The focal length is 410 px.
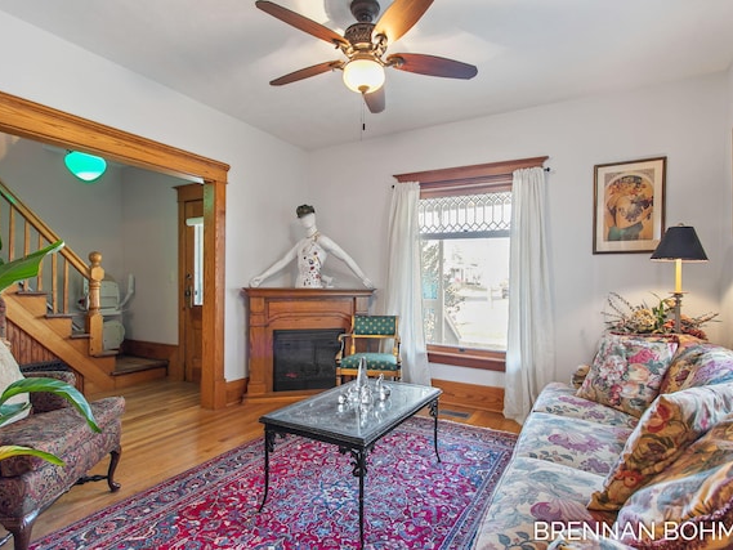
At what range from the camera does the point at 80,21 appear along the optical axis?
2.55m

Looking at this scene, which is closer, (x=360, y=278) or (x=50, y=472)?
(x=50, y=472)

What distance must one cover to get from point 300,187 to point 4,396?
3.87 meters

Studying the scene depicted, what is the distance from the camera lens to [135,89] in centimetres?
320

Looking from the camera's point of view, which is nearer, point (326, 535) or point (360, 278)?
point (326, 535)

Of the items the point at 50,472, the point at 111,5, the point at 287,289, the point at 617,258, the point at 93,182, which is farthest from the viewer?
the point at 93,182

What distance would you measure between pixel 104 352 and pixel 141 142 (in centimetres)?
276

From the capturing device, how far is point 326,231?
4.87 metres

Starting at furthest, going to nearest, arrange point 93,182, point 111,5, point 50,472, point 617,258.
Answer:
point 93,182 → point 617,258 → point 111,5 → point 50,472

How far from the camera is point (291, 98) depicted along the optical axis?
3537mm

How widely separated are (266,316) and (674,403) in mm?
3491

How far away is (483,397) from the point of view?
389 centimetres

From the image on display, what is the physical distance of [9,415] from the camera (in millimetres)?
1397

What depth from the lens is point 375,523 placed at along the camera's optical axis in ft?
6.66

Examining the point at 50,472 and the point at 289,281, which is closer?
the point at 50,472

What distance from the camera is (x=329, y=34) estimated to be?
2.13m

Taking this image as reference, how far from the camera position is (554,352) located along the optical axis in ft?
11.6

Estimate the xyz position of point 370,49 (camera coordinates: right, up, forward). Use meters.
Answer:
(0.02, 1.24, 2.25)

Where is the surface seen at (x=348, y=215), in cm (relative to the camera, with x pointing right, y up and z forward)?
(-21, 69, 472)

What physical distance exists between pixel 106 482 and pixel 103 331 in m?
3.23

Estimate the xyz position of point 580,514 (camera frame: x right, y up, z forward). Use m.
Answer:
(0.70, -0.79, 1.33)

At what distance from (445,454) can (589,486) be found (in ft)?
4.60

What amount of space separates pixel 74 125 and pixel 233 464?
2.55 meters
